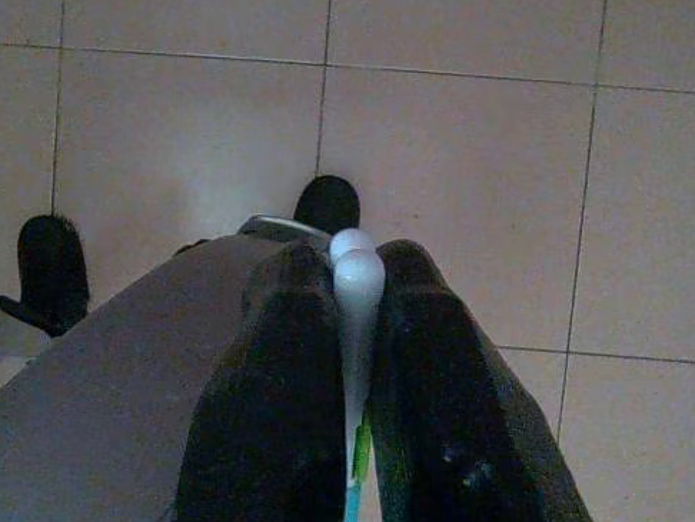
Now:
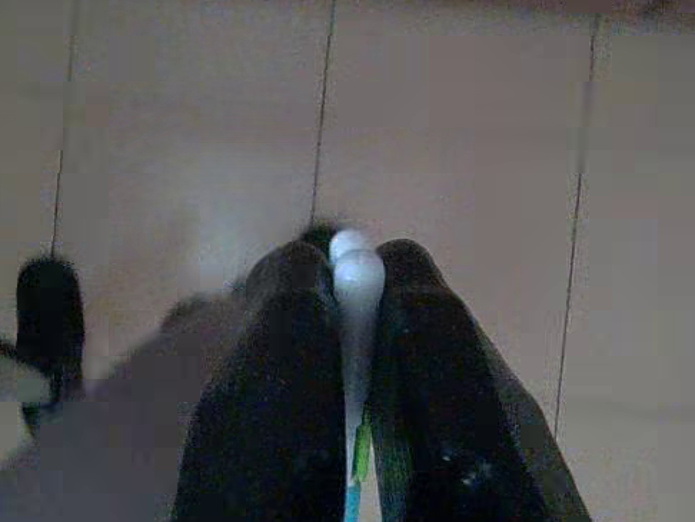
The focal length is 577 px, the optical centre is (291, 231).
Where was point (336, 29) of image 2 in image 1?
out of view
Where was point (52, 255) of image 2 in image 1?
[52, 211]
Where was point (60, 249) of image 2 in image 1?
[60, 205]
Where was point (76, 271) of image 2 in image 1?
[77, 229]
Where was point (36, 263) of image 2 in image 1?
[36, 219]
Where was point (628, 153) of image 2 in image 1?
[643, 100]
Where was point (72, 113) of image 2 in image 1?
[66, 68]
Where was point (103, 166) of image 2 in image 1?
[100, 122]
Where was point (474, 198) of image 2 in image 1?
[481, 149]
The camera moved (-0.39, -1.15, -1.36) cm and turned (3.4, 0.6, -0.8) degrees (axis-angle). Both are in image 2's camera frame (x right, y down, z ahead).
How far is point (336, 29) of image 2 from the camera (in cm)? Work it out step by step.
Same point in image 1: out of view, so can't triangulate
Estimated depth: about 64.3 cm
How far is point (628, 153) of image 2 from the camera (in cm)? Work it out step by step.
Same point in image 1: (643, 100)
Lens distortion: small
Without the rotation = (643, 100) rotated by (-3.4, -0.6, 0.8) degrees = (632, 141)
Parallax in y = 141 - 153 = -12 px
Pixels from centre = 141 - 231 = -90 px
Depth = (focal length * move down - pixels from centre * move ahead) / parallax = (577 * (-1.15) - (-90) * (-1.36)) / (-12) = (-663.55 - 122.4) / (-12) = -785.95 / (-12) = 65.5 cm
